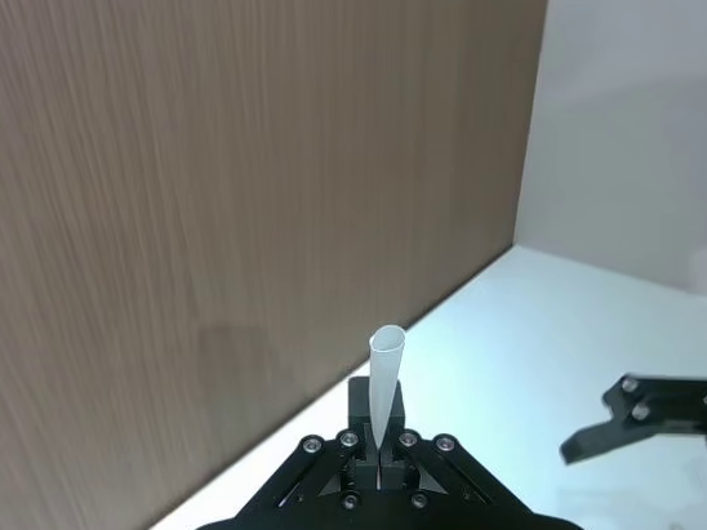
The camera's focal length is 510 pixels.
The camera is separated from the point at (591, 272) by 31.6 inches.
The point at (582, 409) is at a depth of 20.4 inches.
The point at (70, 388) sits 11.1 inches from the camera.
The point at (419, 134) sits 19.8 inches from the camera.
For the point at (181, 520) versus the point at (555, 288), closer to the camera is the point at (181, 520).
